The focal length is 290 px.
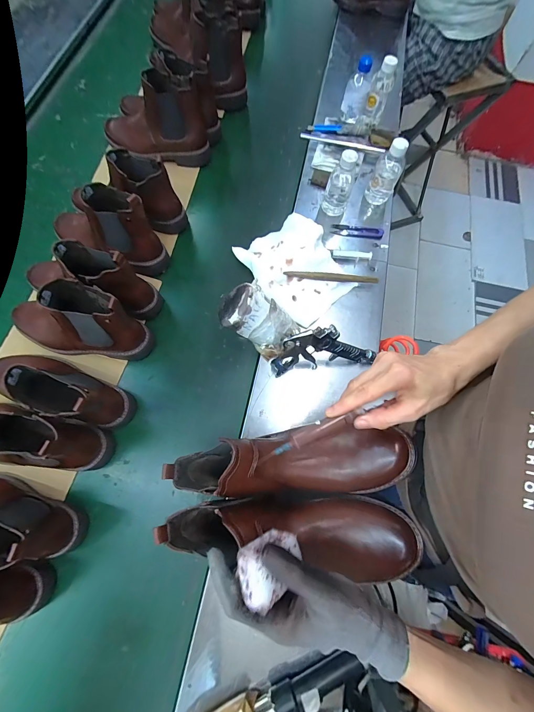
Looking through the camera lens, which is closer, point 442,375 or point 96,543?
point 442,375

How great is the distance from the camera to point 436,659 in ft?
0.79

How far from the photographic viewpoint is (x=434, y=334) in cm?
153.2

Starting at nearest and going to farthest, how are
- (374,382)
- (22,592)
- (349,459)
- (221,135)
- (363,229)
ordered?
(374,382) → (349,459) → (22,592) → (363,229) → (221,135)

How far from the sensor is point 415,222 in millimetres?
1724

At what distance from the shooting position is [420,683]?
0.23 metres

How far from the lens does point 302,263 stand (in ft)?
2.00

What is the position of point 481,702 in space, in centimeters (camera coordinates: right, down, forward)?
(16.6, 26.9, 22.6)

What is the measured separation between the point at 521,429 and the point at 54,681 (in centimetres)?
68.3

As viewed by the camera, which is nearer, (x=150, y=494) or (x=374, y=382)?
(x=374, y=382)

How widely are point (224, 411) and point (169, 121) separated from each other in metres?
0.69

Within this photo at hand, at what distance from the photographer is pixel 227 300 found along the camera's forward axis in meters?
0.49

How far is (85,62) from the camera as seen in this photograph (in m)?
0.89

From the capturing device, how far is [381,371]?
0.970 ft

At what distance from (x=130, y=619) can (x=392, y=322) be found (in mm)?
1546

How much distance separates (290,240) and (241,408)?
36.9 cm

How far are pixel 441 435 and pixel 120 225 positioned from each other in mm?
613

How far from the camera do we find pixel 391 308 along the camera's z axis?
159.2 centimetres

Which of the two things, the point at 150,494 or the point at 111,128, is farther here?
the point at 111,128

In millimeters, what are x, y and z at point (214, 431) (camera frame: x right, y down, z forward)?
(-102, 146, 562)

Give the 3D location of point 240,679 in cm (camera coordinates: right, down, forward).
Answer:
(-4.0, 49.4, 44.4)

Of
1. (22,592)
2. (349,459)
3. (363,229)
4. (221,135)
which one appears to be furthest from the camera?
(221,135)

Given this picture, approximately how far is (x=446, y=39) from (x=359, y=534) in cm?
144.0
